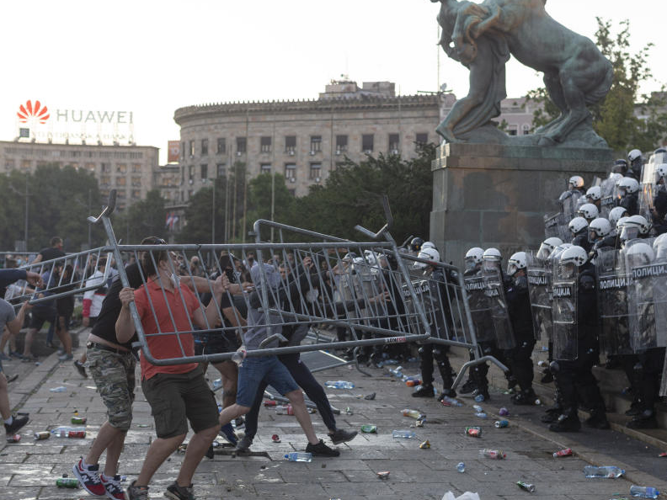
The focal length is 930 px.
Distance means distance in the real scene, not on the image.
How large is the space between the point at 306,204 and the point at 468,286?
31.6 m

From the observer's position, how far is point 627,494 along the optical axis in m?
6.52

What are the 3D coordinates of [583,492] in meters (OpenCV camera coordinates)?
(1.77, 1.72, 6.60)

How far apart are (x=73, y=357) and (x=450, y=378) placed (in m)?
7.48

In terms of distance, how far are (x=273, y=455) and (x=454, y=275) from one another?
3.11 m

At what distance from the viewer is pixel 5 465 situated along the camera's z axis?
7408 millimetres

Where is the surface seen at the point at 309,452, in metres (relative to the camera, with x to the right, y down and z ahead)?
(-0.21, 1.74, 8.00)

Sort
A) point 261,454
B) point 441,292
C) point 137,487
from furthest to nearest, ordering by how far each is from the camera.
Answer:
1. point 441,292
2. point 261,454
3. point 137,487

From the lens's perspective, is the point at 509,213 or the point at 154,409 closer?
the point at 154,409

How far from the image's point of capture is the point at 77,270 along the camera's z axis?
396 inches

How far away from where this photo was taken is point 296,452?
8022mm

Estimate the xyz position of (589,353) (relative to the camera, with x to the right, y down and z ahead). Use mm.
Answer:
(2441, 982, 8841)

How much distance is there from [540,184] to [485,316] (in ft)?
16.7

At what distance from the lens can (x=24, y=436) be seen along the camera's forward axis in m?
8.72

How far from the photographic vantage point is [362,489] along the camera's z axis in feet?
22.0

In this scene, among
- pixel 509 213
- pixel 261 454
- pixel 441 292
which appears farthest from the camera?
pixel 509 213

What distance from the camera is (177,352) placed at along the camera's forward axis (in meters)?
6.00

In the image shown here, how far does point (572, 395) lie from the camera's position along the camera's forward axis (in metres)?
8.91

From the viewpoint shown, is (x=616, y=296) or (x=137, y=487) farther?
(x=616, y=296)

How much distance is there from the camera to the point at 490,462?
7659 millimetres

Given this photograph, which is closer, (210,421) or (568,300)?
(210,421)

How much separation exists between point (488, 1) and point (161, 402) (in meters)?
11.0

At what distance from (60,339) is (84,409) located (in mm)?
6220
